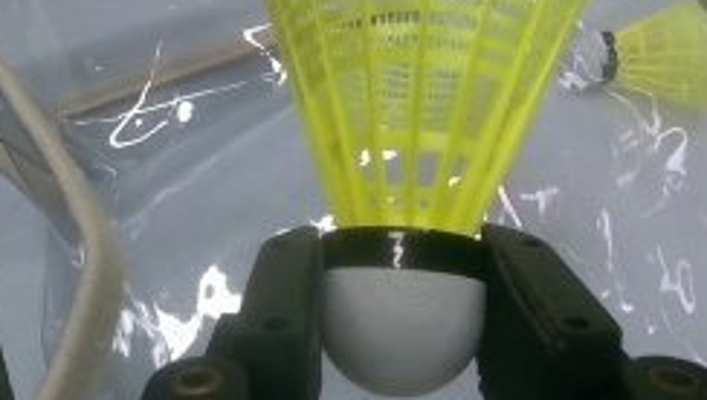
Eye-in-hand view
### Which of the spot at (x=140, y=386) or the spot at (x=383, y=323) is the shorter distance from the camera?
The spot at (x=383, y=323) is nearer the lens.

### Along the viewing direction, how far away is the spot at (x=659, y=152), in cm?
It's about 33.9 centimetres away.

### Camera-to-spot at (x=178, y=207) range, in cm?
Approximately 29.1 centimetres.

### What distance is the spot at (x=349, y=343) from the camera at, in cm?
It's 9.3 centimetres away.

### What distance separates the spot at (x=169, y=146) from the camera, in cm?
29.8 centimetres from the camera.

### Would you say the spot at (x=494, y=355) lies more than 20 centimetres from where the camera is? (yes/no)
no

